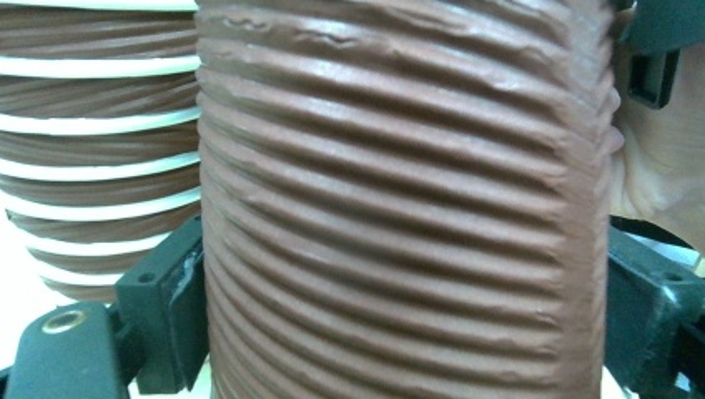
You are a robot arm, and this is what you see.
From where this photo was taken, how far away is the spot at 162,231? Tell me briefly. In camera coordinates, the spot at 162,231 has a depth of 11.6 centimeters.
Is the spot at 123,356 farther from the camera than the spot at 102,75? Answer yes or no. No.
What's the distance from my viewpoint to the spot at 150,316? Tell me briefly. In this image, the depth of the spot at 150,316 is roughly 6.3 centimeters.
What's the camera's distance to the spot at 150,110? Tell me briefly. The distance from the camera to the spot at 150,110 is 10.2 centimeters.
